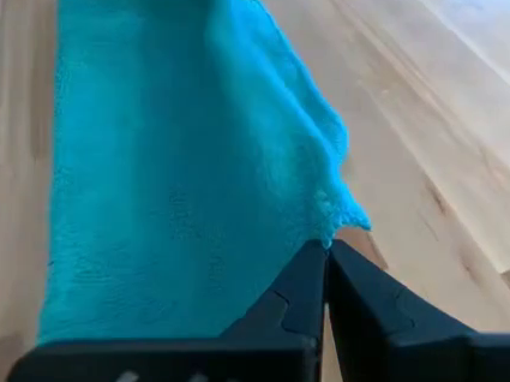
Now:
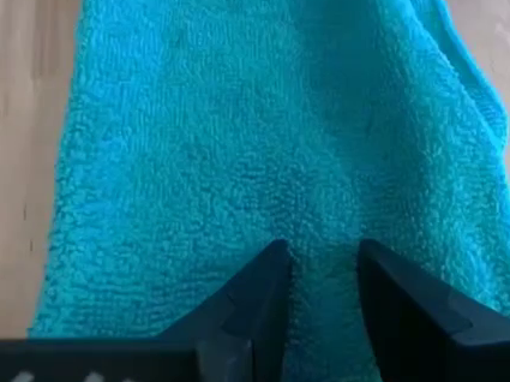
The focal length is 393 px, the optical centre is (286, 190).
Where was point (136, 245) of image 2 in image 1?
[106, 254]
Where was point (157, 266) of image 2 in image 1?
[124, 261]
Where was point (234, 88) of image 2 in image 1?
[171, 146]
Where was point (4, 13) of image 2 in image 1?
[9, 118]
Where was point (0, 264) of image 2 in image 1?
[20, 275]
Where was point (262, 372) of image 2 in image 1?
on the gripper
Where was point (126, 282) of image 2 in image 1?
[104, 274]
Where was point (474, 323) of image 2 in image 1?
on the gripper
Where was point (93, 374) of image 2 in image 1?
on the gripper
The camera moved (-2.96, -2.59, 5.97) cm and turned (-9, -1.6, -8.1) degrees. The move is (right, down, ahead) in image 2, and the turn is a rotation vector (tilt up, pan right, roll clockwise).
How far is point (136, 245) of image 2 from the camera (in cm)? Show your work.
Match in image 1: (106, 254)
Lens distortion: small
Without the rotation = (106, 254) rotated by (9, 1.6, 8.1) degrees = (118, 167)
Shift in y = 167 - 245 = -78 px
Pixels from centre = 167 - 190 = -23 px
Depth = (focal length * move down - pixels from centre * move ahead) / shift = (393 * (-2.59) - (-23) * 5.97) / (-78) = (-1017.87 - (-137.31)) / (-78) = -880.56 / (-78) = 11.3 cm
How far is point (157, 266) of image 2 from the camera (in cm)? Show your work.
Match in image 1: (124, 261)
Lens distortion: small
Without the rotation = (124, 261) rotated by (9, 1.6, 8.1) degrees = (135, 176)
Shift in y = 176 - 266 = -90 px
Pixels from centre = 176 - 190 = -14 px
Depth = (focal length * move down - pixels from centre * move ahead) / shift = (393 * (-2.59) - (-14) * 5.97) / (-90) = (-1017.87 - (-83.58)) / (-90) = -934.29 / (-90) = 10.4 cm
